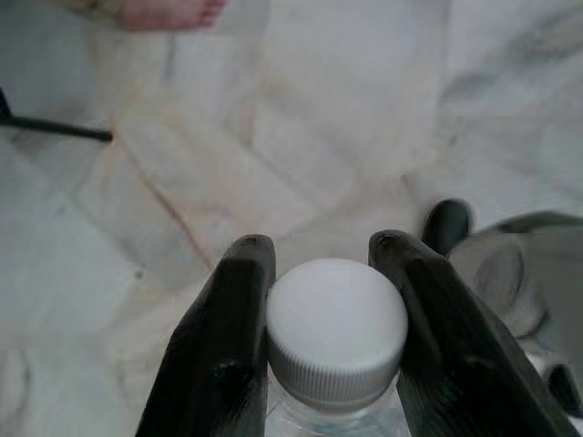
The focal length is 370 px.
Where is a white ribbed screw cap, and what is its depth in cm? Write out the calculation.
Pixel: (335, 330)
Edge pixels: (337, 259), (337, 416)
Span in the image = 416 − 259 = 157 px
Physical span ≈ 3.1 cm
Distance from the camera = focal length × physical span / span in the image = 370 × 3.1 / 157 = 7.3 cm
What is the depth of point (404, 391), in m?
0.074
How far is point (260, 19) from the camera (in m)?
0.717
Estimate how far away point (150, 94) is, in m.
0.794
